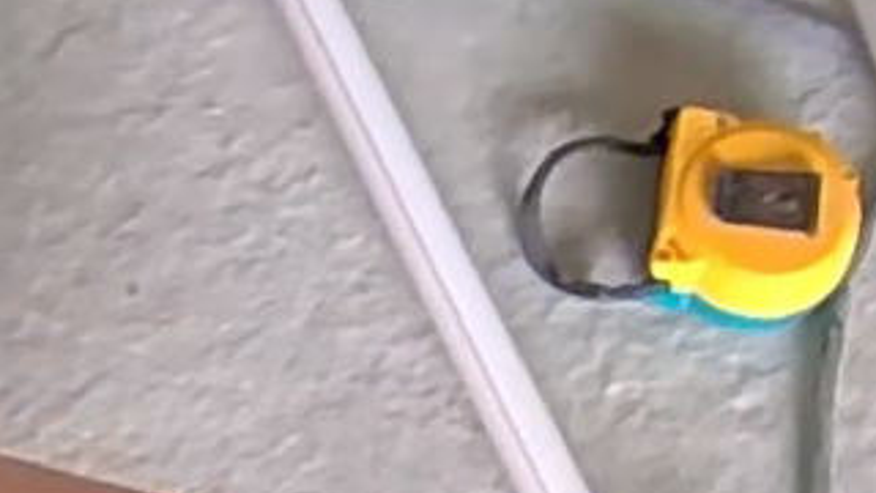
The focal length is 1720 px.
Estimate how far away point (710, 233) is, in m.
0.537
